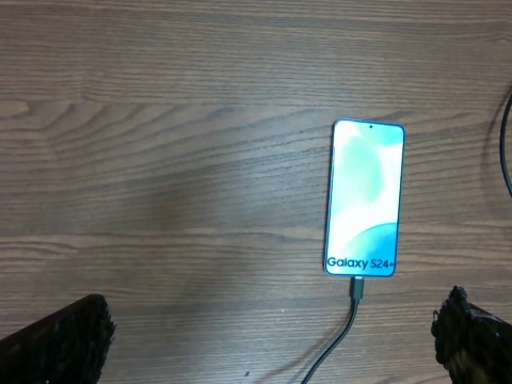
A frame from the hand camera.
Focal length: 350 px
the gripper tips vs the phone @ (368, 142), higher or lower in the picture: lower
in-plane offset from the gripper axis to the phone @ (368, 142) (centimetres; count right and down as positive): +9.0, +3.7
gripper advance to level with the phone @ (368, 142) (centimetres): 26.8
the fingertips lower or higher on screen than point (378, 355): higher
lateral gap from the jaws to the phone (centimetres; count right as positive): +9.0
